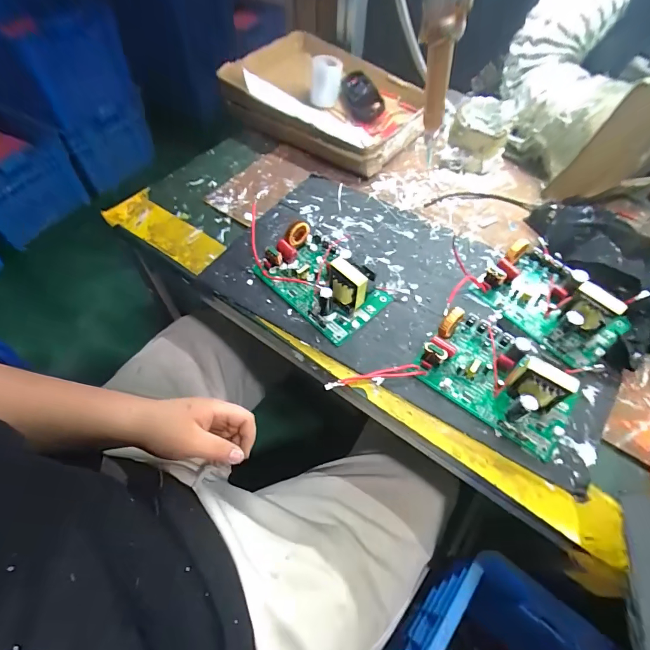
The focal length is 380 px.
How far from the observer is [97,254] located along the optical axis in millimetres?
1539

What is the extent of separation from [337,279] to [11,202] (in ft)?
4.940

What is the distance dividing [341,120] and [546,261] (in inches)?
15.28

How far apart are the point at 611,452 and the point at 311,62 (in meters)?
0.640

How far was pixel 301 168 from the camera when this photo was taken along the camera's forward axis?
58.5 centimetres

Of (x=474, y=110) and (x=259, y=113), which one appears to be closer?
(x=474, y=110)

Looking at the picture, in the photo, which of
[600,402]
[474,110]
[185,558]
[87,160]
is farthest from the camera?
[87,160]

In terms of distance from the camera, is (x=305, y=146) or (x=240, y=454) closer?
(x=240, y=454)

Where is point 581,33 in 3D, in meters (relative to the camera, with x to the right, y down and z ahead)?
(0.324, -0.369, 0.485)

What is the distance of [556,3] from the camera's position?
0.479 meters

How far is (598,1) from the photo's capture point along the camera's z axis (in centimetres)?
45.6

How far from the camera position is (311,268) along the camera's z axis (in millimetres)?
457

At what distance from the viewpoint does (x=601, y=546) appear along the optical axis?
321mm

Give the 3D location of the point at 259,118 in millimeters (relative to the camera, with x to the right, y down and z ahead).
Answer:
(-107, -336, 621)

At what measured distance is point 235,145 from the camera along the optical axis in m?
0.629

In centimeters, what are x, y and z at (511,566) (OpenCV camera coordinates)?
(20.8, 26.9, 42.6)

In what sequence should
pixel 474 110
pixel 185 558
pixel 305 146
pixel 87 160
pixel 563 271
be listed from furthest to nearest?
pixel 87 160 > pixel 305 146 > pixel 474 110 > pixel 563 271 > pixel 185 558

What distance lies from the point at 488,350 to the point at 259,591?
33.5 cm

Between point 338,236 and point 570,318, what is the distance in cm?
28.3

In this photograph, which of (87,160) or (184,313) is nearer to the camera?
(184,313)

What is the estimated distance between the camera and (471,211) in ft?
1.751

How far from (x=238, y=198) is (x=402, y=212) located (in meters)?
0.238

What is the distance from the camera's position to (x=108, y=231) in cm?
150.2
